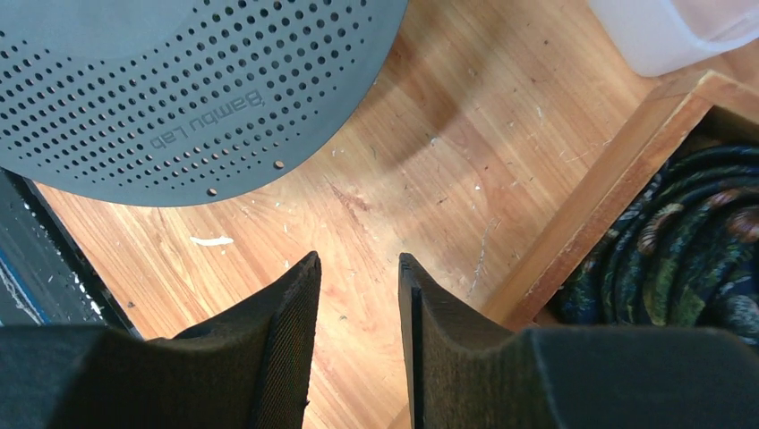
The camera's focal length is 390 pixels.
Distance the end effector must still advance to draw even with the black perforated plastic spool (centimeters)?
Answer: 3.7 centimetres
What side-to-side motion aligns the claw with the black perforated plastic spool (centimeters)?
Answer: 6.6 centimetres left
